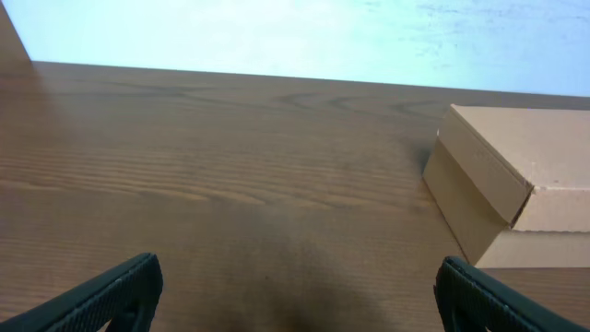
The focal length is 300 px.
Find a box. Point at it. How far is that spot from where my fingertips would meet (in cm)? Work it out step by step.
Where the fingertips would meet: at (294, 272), depth ≈ 9.5 cm
Box: at (507, 171), depth ≈ 22.9 cm
Forward = object depth - fingertip depth = 22.9 - 9.5 = 13.4 cm
Right of the fingertips ≈ 16.3 cm
Down from the fingertips ≈ -3.0 cm
Straight-line distance = √(forward² + right² + down²) = √(13.4² + 16.3² + (-3.0)²) = 21.3 cm
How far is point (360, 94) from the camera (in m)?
0.552
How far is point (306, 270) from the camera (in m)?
0.266
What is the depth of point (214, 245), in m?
0.281
